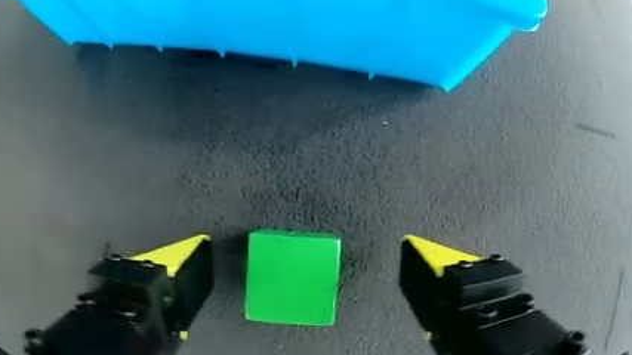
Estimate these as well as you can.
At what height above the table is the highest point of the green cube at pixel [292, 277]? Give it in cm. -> approx. 3.0 cm
